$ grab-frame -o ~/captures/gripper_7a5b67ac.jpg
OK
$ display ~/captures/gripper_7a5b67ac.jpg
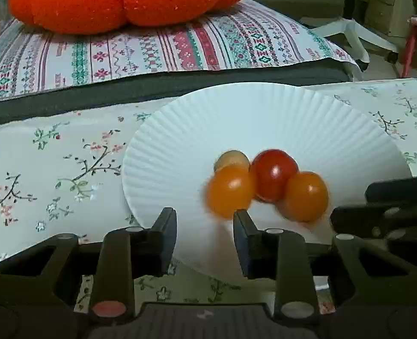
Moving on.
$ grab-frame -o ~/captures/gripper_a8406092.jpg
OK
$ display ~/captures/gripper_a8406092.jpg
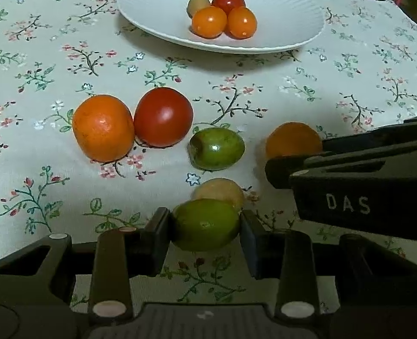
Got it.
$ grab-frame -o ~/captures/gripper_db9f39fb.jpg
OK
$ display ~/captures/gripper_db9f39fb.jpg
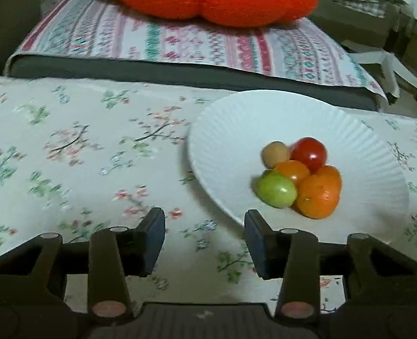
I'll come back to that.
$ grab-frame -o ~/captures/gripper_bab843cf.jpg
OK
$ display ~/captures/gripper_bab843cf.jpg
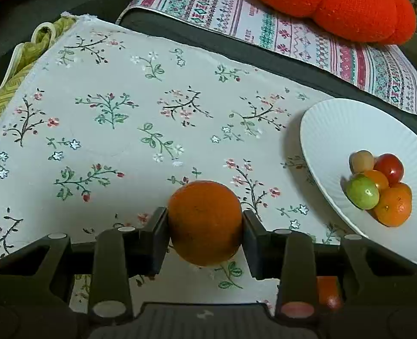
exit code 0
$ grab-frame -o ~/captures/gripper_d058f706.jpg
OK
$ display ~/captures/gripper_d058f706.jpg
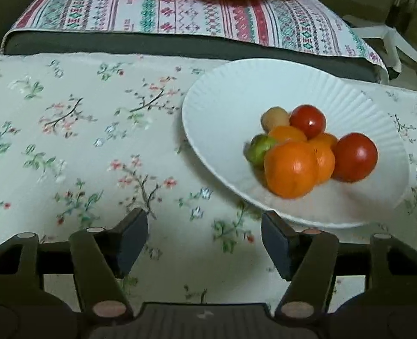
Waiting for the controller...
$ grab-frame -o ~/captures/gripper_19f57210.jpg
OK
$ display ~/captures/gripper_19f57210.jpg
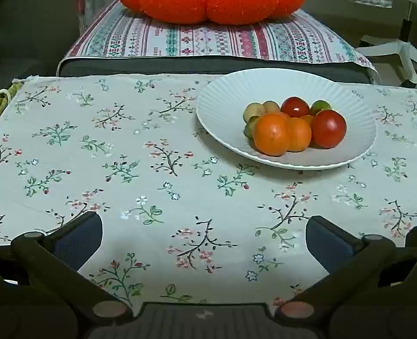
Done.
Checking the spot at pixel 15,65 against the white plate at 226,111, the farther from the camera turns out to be the spot at pixel 15,65.
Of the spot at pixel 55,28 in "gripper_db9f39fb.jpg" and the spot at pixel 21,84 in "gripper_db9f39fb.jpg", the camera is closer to the spot at pixel 21,84 in "gripper_db9f39fb.jpg".
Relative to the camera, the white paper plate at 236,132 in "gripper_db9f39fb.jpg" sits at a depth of 310 millimetres.
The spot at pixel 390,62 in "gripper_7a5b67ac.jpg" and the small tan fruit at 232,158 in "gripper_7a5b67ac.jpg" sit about 1459 millimetres from each other.
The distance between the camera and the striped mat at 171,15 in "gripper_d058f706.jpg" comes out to 367 millimetres.
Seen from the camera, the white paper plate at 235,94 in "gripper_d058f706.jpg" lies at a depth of 308 millimetres.
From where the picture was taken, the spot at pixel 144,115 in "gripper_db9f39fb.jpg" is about 330 millimetres away.
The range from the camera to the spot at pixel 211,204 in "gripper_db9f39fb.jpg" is 267 millimetres.
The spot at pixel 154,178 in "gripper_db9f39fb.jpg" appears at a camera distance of 278 millimetres.
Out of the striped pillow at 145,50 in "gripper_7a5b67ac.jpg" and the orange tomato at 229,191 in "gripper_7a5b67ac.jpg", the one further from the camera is the striped pillow.
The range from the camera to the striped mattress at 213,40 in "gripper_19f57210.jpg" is 491 millimetres.
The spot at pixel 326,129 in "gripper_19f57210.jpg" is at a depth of 321 millimetres.
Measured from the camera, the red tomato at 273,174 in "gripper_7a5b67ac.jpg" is 223 millimetres away.
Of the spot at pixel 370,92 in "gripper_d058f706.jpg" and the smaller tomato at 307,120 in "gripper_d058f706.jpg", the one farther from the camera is the spot at pixel 370,92 in "gripper_d058f706.jpg".
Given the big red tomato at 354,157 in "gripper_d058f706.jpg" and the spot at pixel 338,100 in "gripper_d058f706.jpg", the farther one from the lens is the spot at pixel 338,100 in "gripper_d058f706.jpg".
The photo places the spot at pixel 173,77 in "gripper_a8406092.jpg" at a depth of 259 millimetres.
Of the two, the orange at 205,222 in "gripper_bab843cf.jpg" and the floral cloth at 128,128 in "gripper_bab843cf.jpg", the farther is the floral cloth.
